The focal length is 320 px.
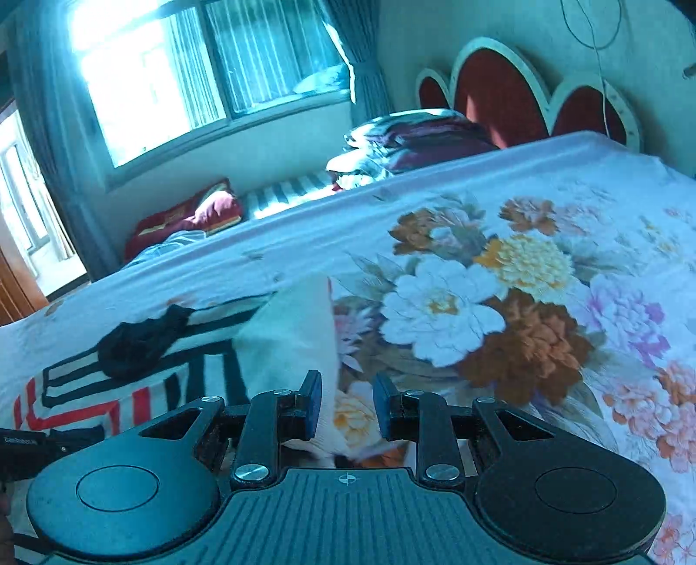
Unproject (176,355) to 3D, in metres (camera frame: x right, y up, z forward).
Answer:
(-0.186, -0.059, 0.313)

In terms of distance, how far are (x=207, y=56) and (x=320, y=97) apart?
73.0 centimetres

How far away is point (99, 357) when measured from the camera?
1.086 feet

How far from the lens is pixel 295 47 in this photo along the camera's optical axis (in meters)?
1.468

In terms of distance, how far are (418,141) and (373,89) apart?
3.056ft

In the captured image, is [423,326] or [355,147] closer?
[423,326]

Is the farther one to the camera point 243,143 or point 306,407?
point 243,143

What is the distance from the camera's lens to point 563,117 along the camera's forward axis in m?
0.805

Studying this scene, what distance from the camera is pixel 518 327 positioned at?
251 mm

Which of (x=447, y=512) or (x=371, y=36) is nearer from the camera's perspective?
(x=447, y=512)

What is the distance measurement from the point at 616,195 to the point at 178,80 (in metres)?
2.105

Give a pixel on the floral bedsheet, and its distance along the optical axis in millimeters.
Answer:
(543, 226), 357 millimeters

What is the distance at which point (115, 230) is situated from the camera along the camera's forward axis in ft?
5.169

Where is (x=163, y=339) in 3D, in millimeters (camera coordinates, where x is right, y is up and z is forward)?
(-214, -46, 332)

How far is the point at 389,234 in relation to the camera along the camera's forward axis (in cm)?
41.9

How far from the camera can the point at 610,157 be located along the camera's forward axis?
491 mm

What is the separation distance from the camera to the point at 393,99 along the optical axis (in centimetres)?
166.4

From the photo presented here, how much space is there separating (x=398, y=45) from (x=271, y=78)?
2.543 feet

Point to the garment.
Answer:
[296, 343]
